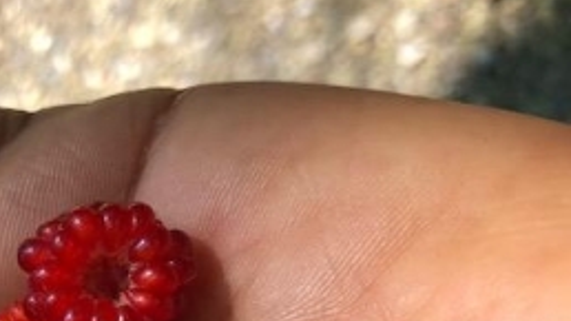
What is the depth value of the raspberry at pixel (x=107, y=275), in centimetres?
approx. 19.6 centimeters
